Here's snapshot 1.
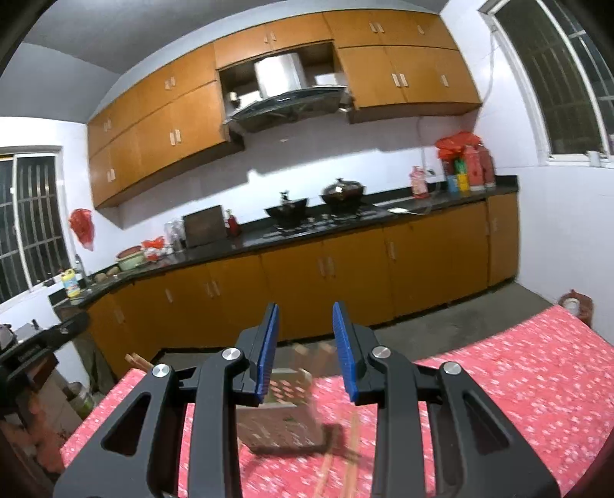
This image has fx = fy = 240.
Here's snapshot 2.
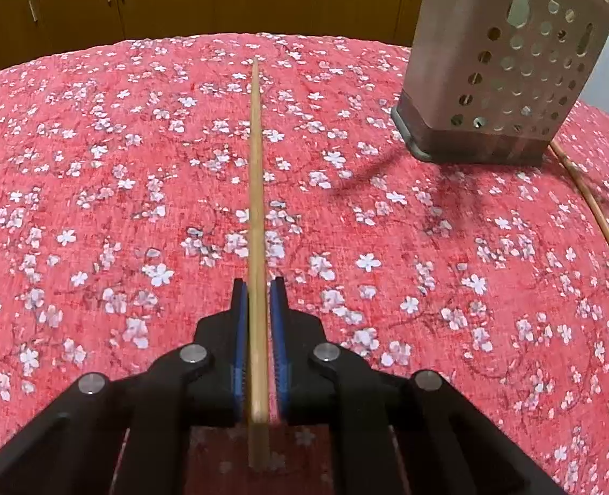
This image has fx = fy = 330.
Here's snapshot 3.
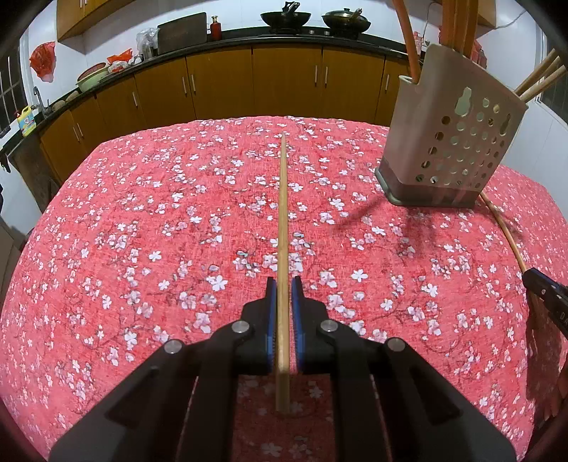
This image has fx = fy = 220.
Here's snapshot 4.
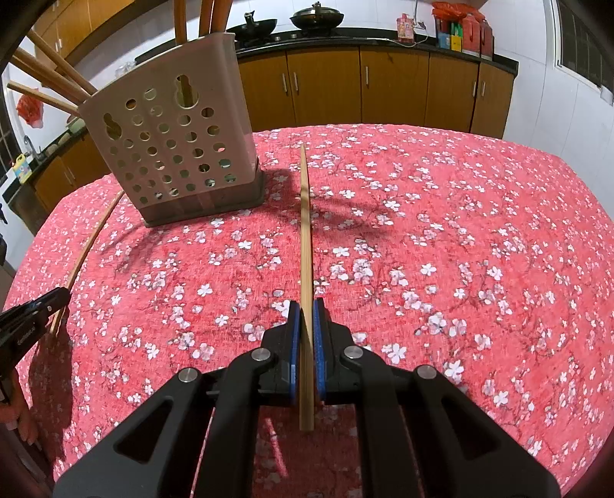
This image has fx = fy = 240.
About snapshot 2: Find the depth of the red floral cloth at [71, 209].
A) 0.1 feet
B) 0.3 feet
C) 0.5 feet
C) 0.5 feet
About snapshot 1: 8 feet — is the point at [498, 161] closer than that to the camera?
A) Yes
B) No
A) Yes
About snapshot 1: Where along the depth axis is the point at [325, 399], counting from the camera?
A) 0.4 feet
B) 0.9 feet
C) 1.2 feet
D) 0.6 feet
C) 1.2 feet
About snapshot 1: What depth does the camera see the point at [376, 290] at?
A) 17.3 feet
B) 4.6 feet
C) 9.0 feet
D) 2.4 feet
B) 4.6 feet
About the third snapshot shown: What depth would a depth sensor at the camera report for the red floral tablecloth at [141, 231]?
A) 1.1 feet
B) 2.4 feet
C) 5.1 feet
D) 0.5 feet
D) 0.5 feet
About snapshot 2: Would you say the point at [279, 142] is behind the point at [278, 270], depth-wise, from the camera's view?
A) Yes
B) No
A) Yes
